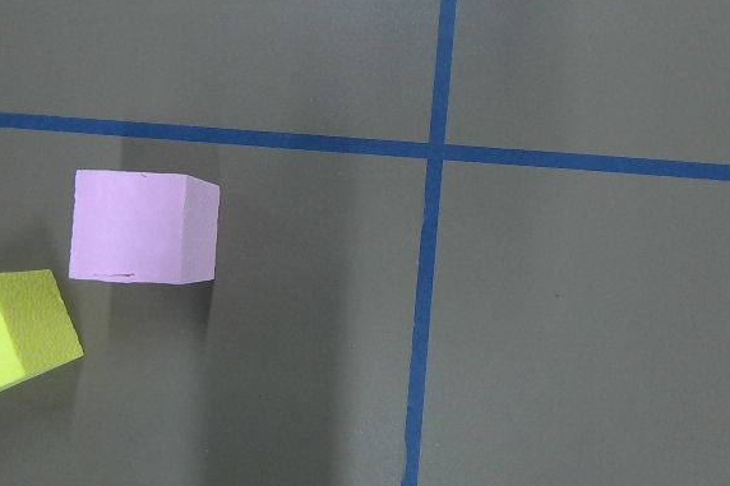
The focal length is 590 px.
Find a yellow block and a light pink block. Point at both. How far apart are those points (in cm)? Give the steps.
Yellow block: pixel (13, 332), depth ≈ 32.6 cm
Light pink block: pixel (144, 226), depth ≈ 31.9 cm
Offset in the image plane ≈ 9.6 cm
Depth offset = 32.6 − 31.9 = 0.7 cm
Total distance = √(offset in the image plane² + depth offset²) = √(9.6² + 0.7²) = 9.6 cm
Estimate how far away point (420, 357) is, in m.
0.369
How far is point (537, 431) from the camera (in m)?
0.363
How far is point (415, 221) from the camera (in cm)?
37.3
